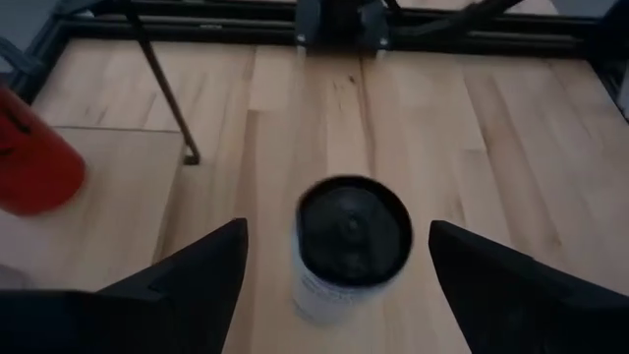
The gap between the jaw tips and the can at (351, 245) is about 0.033 m.
